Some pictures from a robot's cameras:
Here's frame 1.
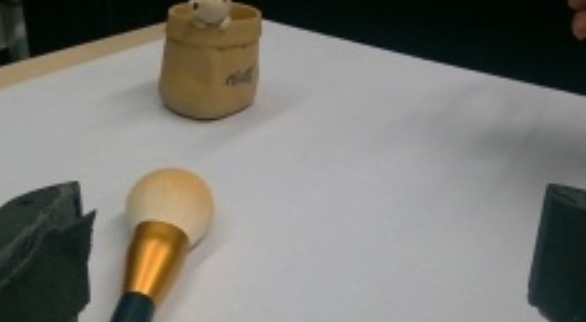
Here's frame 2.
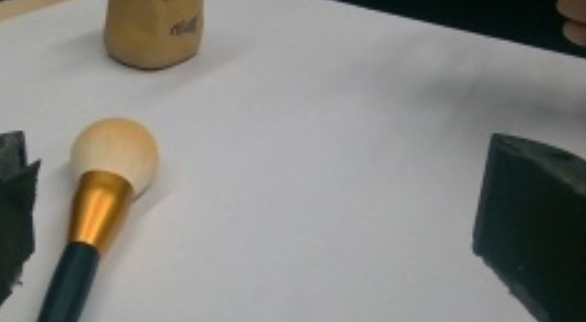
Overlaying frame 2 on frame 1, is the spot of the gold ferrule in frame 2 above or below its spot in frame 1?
above

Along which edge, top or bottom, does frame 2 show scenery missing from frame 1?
bottom

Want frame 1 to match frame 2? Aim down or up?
down

